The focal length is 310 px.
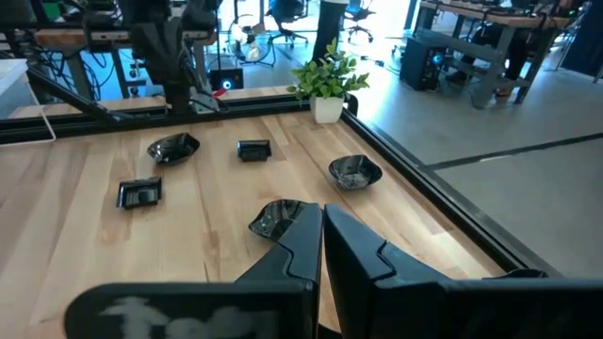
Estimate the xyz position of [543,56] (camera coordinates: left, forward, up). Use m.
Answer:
(-2.426, 3.025, 1.106)

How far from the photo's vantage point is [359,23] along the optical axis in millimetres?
5053

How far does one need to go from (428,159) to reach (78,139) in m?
2.161

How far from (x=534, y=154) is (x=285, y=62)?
9.402 ft

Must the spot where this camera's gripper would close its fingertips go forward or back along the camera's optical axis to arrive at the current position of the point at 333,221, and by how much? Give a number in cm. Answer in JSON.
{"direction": "back", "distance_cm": 1.9}

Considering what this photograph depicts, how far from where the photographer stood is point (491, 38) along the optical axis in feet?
10.083

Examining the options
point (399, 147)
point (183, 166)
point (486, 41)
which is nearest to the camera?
point (183, 166)

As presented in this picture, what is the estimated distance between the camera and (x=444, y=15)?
141.79 inches

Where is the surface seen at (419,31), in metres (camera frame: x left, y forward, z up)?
(-1.366, 3.479, 1.547)

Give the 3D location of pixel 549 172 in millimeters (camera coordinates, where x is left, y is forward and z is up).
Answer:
(-1804, 2191, -43)

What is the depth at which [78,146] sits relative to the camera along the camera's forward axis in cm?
58.6

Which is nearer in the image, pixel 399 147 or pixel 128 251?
pixel 128 251

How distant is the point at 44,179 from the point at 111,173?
0.100m

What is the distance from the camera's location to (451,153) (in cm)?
235.8

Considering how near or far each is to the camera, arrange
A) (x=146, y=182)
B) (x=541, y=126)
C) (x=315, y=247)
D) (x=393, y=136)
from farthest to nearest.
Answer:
(x=541, y=126) → (x=393, y=136) → (x=146, y=182) → (x=315, y=247)

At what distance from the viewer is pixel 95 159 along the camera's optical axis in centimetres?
55.2

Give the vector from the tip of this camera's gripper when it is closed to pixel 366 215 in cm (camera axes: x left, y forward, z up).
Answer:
(-9.1, 35.7, -5.5)

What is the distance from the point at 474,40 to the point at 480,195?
2.153m

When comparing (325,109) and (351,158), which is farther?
(325,109)

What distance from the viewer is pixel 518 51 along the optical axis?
3.042m

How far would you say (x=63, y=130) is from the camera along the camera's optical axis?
0.611m

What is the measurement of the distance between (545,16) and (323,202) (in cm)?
349.9

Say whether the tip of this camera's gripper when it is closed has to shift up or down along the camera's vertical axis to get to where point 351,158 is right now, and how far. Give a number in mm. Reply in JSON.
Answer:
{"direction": "up", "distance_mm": 33}

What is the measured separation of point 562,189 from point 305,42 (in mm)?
3974

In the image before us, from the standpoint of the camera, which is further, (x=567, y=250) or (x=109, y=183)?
(x=567, y=250)

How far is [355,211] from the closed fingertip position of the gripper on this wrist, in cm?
37.5

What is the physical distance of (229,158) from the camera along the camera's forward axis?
1.897 ft
